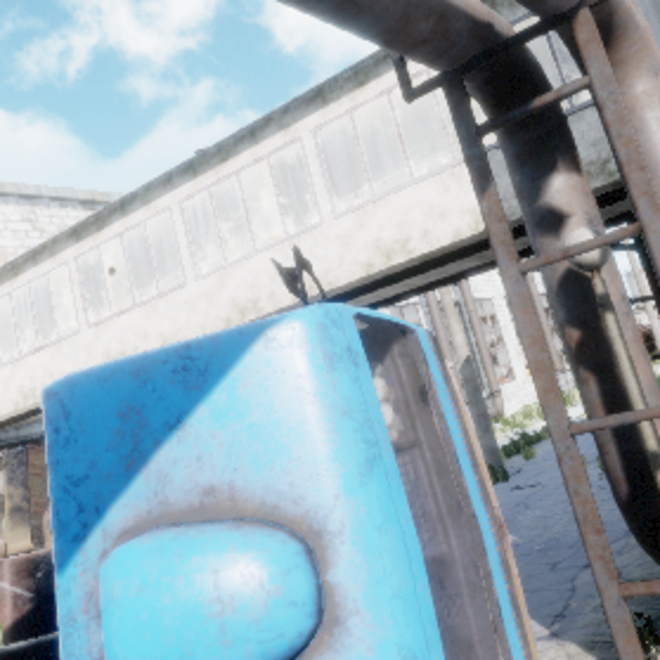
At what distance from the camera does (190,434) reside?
13.6ft

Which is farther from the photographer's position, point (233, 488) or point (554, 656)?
point (554, 656)

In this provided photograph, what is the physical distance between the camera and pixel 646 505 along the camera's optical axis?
18.2 ft

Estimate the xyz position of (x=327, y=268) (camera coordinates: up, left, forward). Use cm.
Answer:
(102, 1, 1172)

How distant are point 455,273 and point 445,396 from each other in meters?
8.40

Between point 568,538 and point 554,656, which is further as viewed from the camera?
point 568,538

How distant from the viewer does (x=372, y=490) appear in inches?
158

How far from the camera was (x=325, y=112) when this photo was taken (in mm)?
11534

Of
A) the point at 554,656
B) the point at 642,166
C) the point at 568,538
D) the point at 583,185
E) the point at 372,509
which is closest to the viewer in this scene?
the point at 372,509

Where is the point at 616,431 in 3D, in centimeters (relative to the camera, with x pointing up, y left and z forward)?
(-71, -211, 561)

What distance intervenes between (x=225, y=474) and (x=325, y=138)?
38.2ft

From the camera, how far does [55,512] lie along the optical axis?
4.24 m

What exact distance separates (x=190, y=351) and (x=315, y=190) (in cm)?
788

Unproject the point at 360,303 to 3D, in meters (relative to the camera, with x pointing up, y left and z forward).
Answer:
(0.57, -0.61, 14.32)

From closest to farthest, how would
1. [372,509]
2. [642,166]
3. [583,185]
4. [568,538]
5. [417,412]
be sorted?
[372,509], [642,166], [417,412], [583,185], [568,538]

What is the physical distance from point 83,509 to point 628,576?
7.23 meters

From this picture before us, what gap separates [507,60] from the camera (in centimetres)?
547

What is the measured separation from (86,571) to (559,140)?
441 cm

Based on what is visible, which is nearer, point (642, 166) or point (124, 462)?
point (124, 462)

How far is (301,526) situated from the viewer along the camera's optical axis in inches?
156

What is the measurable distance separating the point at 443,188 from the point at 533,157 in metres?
4.65

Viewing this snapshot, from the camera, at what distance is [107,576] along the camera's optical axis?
379 centimetres

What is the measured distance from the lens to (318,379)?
13.6 ft
